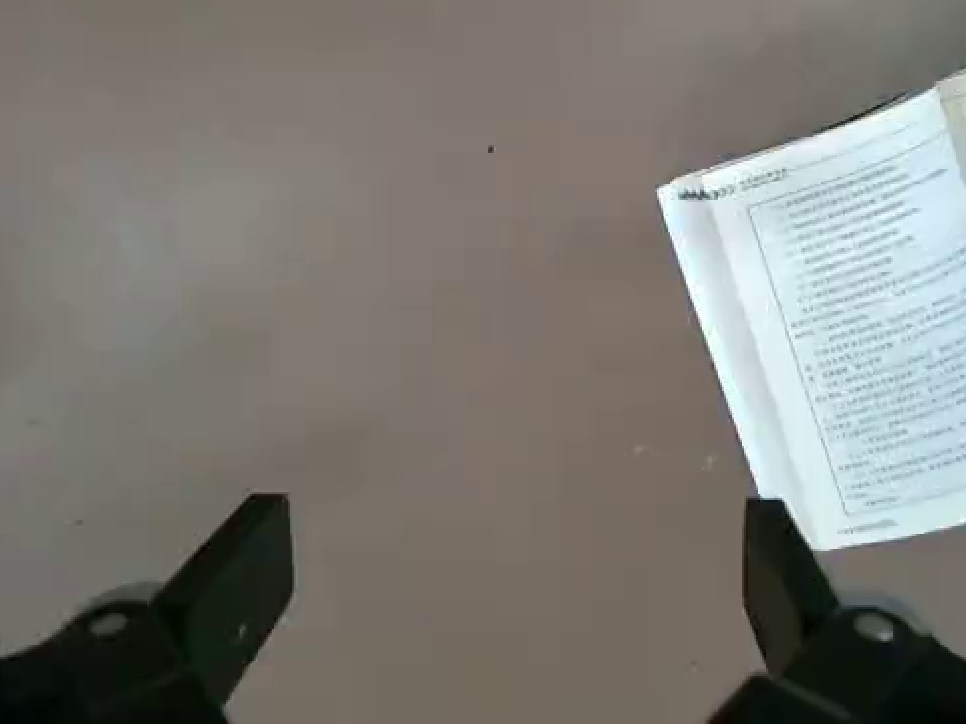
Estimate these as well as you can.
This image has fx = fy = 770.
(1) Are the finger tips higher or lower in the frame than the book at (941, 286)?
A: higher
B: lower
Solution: B
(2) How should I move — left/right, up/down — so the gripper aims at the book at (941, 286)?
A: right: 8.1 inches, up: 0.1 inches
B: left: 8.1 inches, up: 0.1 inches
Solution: A
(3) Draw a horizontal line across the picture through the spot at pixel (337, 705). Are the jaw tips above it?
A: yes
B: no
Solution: A
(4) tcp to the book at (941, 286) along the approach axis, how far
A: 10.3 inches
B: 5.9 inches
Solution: A
